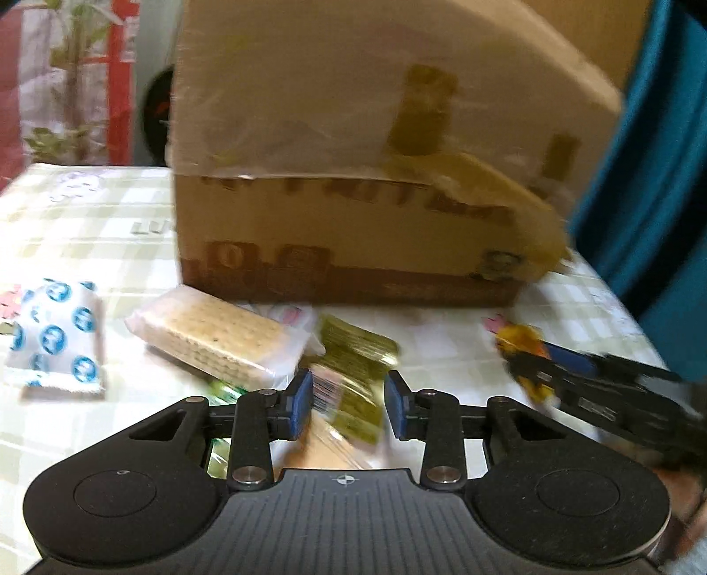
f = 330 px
Q: is the surface at (165, 388) further away than 0.23m from cam
A: nope
Q: If I'm looking through this camera, how far away is the surface at (401, 272) in m? Digits only.
A: 0.223
Q: Find the depth of the surface at (307, 337). In m, please. Digits only.
A: 0.182
Q: Is the surface at (219, 223) less than 0.24m away from where the picture was taken?
A: yep
